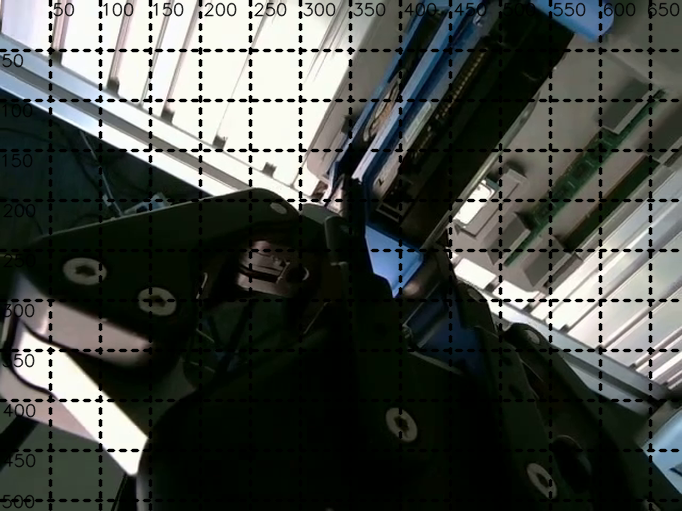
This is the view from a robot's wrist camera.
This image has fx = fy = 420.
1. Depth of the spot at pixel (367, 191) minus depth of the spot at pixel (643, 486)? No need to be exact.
Estimated 68 mm.
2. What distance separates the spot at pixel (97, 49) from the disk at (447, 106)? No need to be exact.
I get 259 mm.
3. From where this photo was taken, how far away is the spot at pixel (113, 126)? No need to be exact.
About 300 mm from the camera.
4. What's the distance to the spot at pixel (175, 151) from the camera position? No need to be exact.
Estimated at 307 mm.
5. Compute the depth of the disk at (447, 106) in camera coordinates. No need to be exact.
I'd say 125 mm.
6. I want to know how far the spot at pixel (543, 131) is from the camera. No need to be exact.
The camera is 271 mm from the spot at pixel (543, 131).
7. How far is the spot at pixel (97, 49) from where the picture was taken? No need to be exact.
Looks like 274 mm.
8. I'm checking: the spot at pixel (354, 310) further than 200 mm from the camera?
No.
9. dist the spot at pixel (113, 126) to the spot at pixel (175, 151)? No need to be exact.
46 mm or so.
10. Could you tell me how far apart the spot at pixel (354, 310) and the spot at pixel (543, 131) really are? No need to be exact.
That's roughly 243 mm.
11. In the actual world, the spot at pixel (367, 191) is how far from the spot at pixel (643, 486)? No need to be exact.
~108 mm
